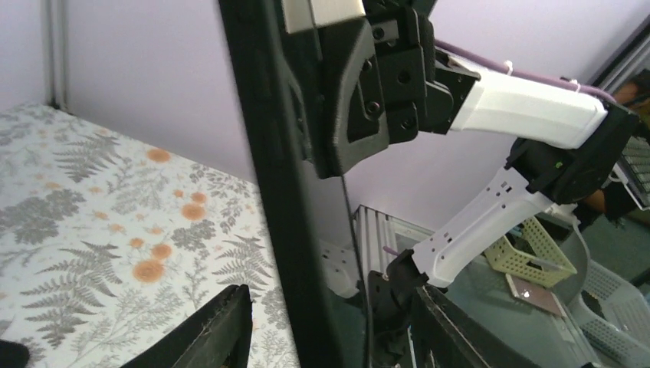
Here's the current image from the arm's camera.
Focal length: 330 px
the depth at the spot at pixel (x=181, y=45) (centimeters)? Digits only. 65.5
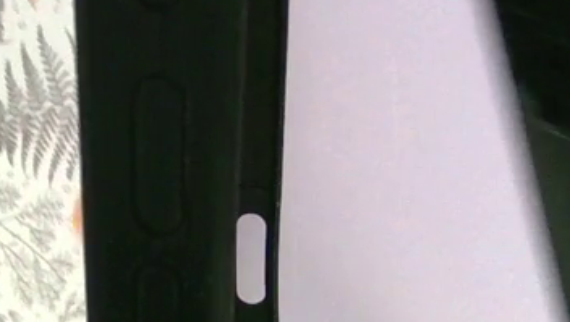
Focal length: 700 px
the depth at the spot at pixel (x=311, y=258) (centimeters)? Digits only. 80.4
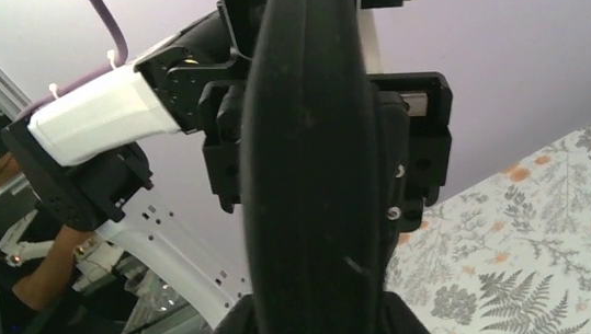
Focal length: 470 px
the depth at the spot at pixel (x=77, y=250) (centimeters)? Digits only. 143.0
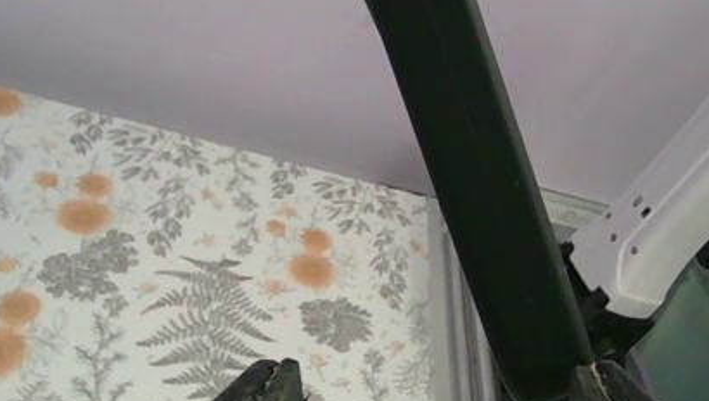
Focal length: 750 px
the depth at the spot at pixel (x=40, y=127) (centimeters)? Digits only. 71.9
